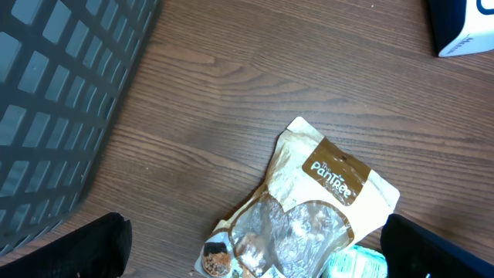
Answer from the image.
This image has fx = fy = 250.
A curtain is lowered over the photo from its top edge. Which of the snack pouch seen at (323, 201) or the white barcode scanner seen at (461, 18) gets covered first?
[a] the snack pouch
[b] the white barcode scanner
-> [b]
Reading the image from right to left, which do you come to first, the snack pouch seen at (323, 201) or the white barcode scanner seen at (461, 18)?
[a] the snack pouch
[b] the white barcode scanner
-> [b]
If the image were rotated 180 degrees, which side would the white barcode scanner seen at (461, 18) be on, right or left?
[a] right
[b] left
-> [b]
